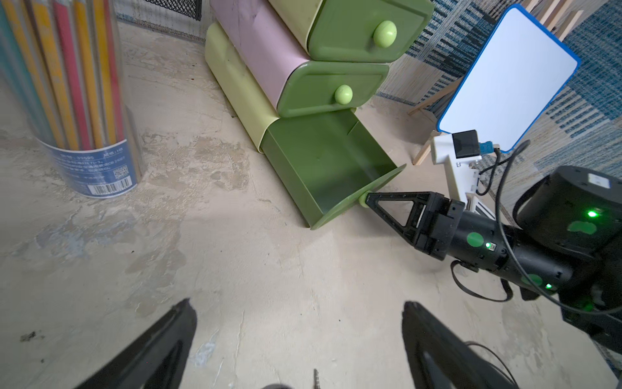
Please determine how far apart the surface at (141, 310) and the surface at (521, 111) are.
The Euclidean distance from the surface at (141, 310) to the surface at (521, 111) measures 29.8 inches.
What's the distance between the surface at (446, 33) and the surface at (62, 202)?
The segment joining the surface at (446, 33) and the surface at (62, 202) has a length of 30.9 inches.
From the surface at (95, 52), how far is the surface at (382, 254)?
The surface at (95, 52) and the surface at (382, 254) sit about 14.2 inches from each other.
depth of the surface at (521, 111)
The camera sees the surface at (521, 111) at a depth of 19.5 inches.
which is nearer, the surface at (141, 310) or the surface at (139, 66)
Of the surface at (141, 310) and the surface at (139, 66), the shallower in depth is the surface at (141, 310).
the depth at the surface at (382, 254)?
The distance from the camera to the surface at (382, 254) is 13.0 inches.
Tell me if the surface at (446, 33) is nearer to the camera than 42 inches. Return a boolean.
True
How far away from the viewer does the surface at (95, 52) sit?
From the viewpoint of this photo, the surface at (95, 52) is 5.2 inches away.
